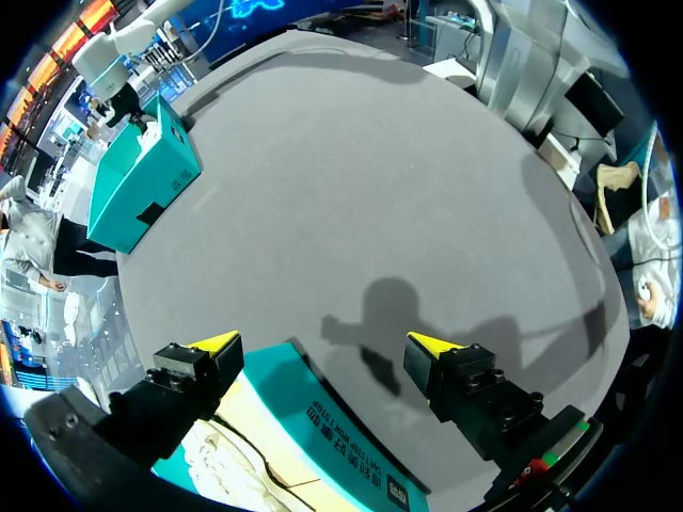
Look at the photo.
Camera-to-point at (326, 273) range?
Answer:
311 millimetres
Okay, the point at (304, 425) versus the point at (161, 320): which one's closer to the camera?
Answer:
The point at (304, 425)
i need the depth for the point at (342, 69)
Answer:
440 millimetres
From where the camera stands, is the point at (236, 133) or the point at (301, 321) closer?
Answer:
The point at (301, 321)
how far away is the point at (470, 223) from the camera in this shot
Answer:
295 millimetres
